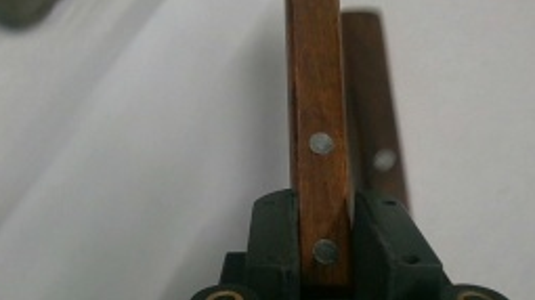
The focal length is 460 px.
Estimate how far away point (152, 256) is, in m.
0.127
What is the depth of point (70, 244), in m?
0.126
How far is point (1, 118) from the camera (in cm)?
13.9
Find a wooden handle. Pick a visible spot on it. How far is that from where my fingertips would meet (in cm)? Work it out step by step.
Where the fingertips would meet: pixel (324, 225), depth ≈ 11.2 cm
Wooden handle: pixel (317, 137), depth ≈ 9.5 cm
Ahead = object depth - fingertip depth = 9.5 - 11.2 = -1.7 cm
Right of the fingertips ≈ -0.3 cm
Down from the fingertips ≈ -1.9 cm
Distance = √(ahead² + right² + down²) = √((-1.7)² + (-0.3)² + (-1.9)²) = 2.6 cm
